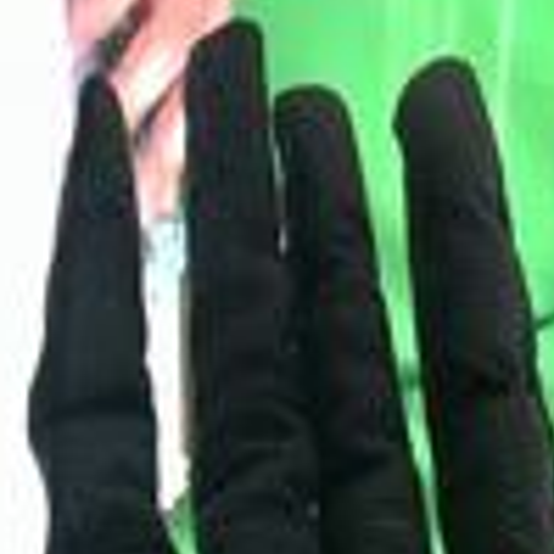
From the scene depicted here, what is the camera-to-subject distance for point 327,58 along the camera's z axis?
4.910 feet

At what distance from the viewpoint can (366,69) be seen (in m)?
1.489

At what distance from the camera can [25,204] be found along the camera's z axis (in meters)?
0.252

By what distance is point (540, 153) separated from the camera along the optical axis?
57.76 inches
